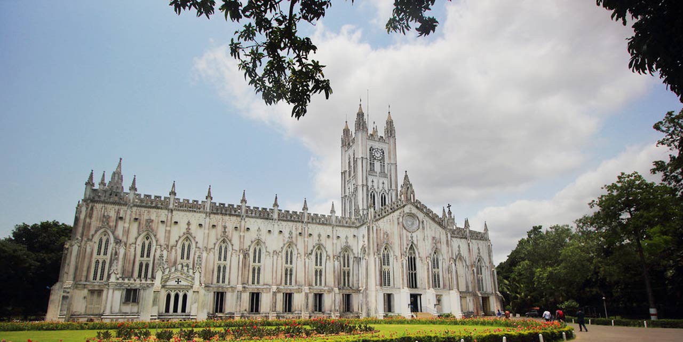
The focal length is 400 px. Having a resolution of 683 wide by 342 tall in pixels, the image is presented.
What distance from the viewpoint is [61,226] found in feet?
164

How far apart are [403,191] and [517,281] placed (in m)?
29.3

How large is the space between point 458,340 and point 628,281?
112ft

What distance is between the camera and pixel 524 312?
6550 cm

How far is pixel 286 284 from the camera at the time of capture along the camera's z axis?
45.3 metres

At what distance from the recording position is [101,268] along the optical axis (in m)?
37.7

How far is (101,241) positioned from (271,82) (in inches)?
1441

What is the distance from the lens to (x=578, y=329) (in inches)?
1287

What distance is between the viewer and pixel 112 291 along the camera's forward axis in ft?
120

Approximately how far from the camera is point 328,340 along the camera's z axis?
17312 mm

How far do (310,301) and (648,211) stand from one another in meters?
34.4

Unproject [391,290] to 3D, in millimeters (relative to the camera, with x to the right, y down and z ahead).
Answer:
(5784, 13741, 46344)

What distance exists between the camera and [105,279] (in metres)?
37.4

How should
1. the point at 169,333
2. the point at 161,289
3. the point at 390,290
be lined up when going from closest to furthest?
1. the point at 169,333
2. the point at 161,289
3. the point at 390,290

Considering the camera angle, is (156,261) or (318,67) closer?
(318,67)

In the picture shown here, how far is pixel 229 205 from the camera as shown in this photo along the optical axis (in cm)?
4528

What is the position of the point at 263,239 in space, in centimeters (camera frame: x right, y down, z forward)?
(-875, 767, 4553)

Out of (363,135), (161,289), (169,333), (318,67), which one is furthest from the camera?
(363,135)

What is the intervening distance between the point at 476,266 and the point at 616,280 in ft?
54.3

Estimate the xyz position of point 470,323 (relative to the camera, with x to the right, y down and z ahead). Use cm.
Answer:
(1095, 1285, 3419)

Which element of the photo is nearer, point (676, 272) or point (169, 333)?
point (169, 333)

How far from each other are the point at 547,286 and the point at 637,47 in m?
50.8
